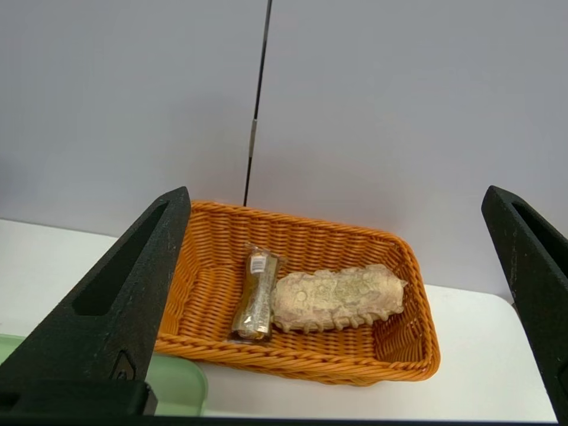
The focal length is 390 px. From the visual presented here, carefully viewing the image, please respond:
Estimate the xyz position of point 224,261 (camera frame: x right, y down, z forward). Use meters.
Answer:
(-0.075, 0.061, 0.495)

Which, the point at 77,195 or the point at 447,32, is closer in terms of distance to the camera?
the point at 447,32

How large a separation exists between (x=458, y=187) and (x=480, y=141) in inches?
2.39

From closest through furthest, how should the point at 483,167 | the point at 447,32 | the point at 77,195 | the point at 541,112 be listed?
the point at 447,32 < the point at 541,112 < the point at 483,167 < the point at 77,195

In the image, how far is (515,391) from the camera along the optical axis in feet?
1.44

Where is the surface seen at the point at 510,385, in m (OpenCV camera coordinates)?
(0.272, 0.207, 0.445)

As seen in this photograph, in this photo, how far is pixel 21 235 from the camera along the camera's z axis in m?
0.51

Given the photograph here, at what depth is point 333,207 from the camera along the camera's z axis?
18.46 inches

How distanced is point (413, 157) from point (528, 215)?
32.5cm

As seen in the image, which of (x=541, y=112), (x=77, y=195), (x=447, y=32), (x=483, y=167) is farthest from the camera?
(x=77, y=195)

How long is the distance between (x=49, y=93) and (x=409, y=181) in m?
0.39

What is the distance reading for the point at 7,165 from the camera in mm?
467

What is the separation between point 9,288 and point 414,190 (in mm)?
476

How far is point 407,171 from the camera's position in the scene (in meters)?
0.43

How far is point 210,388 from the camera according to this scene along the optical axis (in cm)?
38.8

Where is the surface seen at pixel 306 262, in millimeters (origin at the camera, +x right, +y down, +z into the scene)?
(29, 63, 491)

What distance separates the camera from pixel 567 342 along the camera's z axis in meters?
0.08

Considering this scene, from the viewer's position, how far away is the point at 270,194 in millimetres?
464

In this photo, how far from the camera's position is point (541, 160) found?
0.41 m

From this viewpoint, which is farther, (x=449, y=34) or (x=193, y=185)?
(x=193, y=185)

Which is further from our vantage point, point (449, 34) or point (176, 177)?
point (176, 177)

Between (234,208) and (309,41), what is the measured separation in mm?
210

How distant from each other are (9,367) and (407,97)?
1.242 ft
